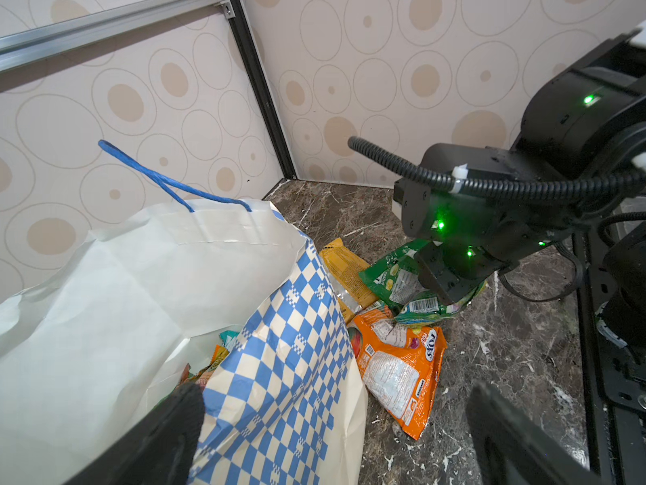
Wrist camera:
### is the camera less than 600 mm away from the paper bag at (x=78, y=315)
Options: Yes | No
Yes

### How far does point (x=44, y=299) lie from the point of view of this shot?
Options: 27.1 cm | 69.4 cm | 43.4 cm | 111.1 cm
27.1 cm

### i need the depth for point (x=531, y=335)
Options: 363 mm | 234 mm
363 mm

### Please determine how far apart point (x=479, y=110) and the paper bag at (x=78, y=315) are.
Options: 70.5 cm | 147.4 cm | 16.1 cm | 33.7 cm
70.5 cm

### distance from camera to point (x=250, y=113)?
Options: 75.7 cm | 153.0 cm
75.7 cm

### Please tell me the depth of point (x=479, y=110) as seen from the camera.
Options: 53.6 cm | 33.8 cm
53.6 cm

